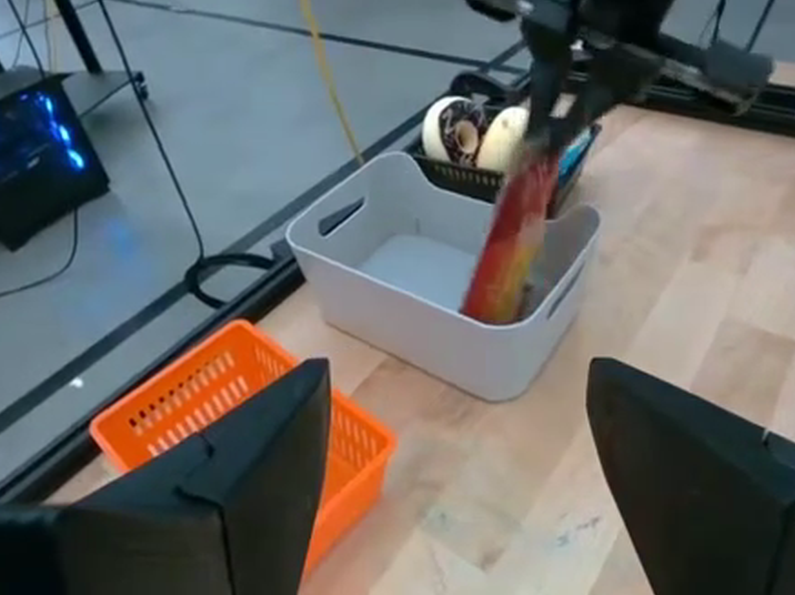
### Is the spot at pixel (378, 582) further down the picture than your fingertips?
yes

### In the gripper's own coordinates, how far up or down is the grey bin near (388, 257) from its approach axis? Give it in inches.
down 4.1

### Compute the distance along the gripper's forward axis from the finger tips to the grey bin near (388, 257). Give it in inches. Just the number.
15.4

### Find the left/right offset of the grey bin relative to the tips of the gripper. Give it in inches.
left 1.0

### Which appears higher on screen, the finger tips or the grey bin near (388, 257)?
the grey bin near (388, 257)

